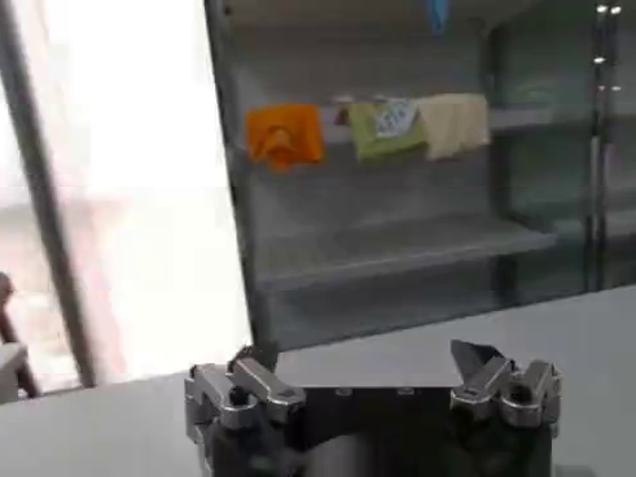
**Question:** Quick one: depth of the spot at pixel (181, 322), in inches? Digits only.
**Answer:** 67.3

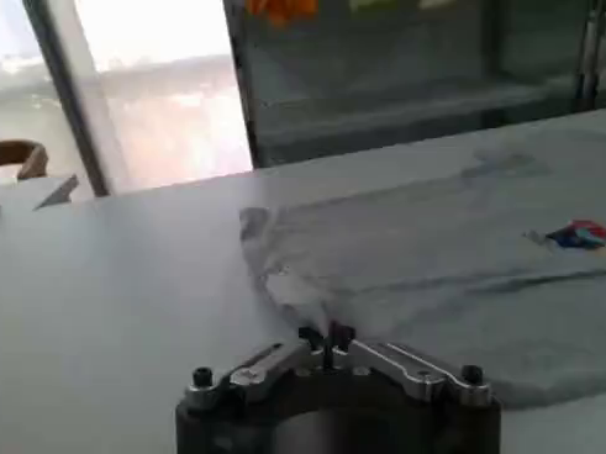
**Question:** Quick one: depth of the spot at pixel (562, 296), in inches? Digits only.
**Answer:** 11.4

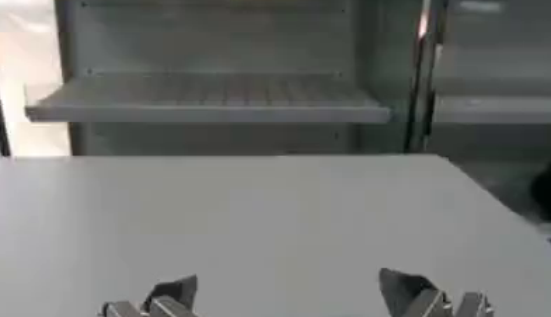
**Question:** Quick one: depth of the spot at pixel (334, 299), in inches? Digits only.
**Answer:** 13.6

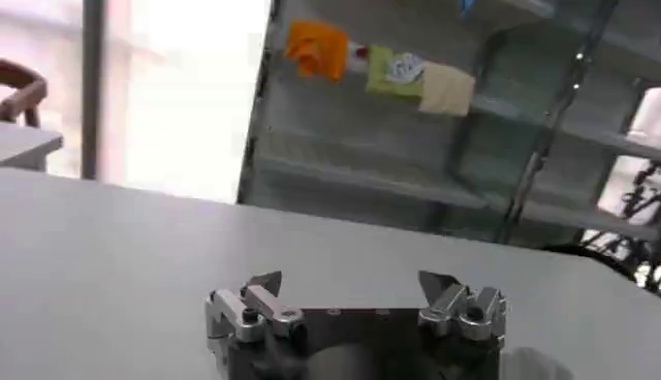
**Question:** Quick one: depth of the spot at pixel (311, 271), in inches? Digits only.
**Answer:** 17.5

